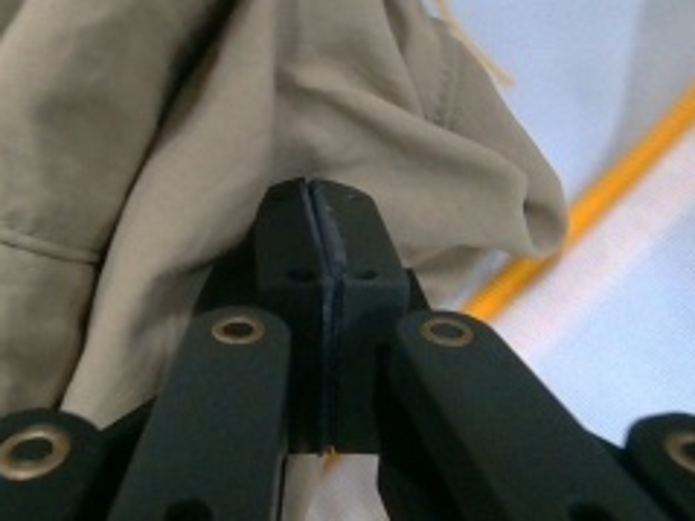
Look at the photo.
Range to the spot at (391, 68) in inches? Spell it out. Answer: four inches
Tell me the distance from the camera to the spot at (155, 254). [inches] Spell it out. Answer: three inches
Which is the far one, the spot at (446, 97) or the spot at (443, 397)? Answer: the spot at (446, 97)
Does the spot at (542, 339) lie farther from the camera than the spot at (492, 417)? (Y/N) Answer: Y
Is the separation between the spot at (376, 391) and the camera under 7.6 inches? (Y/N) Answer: Y
